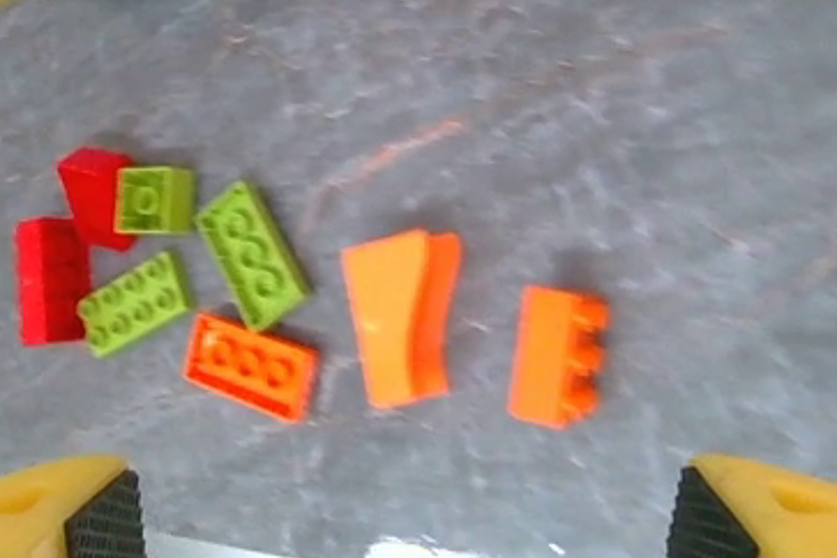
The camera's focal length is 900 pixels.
Input: narrower than 0.068 meters, the orange brick seen at (x=559, y=358)?
Output: yes
Input: Estimate the physical length of the orange brick seen at (x=559, y=358) from the picture. (in metres)
Output: I'd say 0.047 meters.
